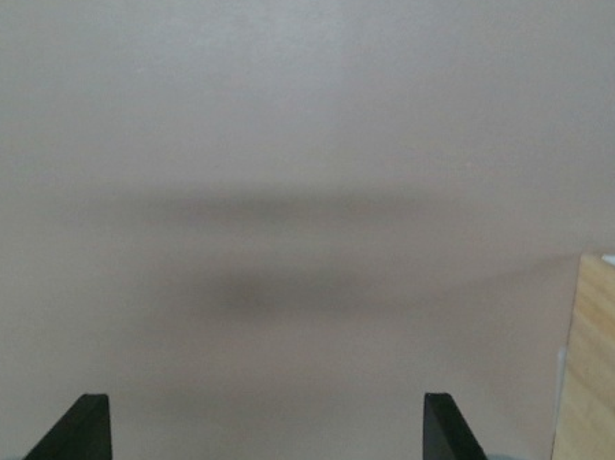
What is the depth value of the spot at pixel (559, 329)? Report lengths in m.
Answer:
0.552 metres
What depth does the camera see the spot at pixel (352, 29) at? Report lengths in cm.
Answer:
46.5 centimetres
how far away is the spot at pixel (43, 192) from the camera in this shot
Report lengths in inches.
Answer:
19.4 inches
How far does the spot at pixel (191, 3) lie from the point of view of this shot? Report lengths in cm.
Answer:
45.3 centimetres
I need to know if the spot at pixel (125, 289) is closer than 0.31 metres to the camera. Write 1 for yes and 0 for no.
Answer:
0
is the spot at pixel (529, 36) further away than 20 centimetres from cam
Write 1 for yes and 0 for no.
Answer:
1
